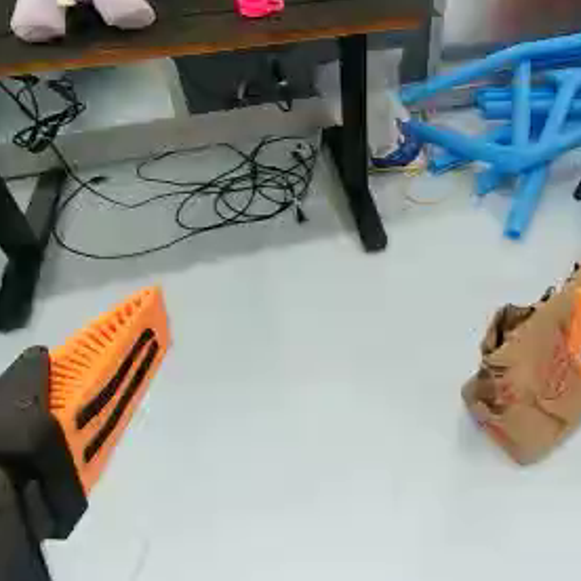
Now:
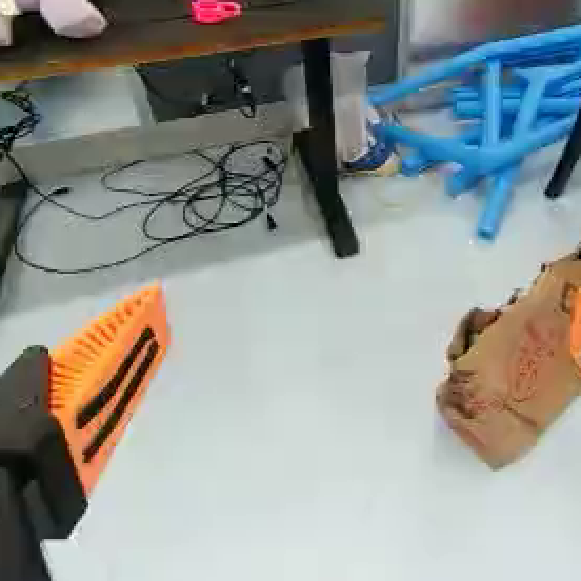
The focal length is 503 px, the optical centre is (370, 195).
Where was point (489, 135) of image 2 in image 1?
[518, 136]
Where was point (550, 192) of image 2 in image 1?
[580, 194]
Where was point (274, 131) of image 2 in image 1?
[305, 126]
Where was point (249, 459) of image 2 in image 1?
[278, 445]
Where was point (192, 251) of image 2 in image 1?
[223, 242]
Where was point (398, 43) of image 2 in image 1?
[430, 41]
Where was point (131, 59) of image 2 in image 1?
[179, 51]
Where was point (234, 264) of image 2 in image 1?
[264, 255]
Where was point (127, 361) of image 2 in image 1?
on the gripper
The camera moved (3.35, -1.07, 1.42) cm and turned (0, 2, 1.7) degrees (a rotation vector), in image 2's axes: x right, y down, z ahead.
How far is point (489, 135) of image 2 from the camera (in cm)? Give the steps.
Same point in image 1: (518, 136)
Lens distortion: small
Without the rotation = (518, 136) rotated by (0, -2, -1.7) degrees = (497, 132)
Shift in x = 497 - 489 = 8 px, too small to triangulate
Depth by eye: about 154.6 cm
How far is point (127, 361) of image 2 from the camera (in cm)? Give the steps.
Same point in image 1: it moves with the camera, so can't triangulate
Depth by eye: about 14.8 cm
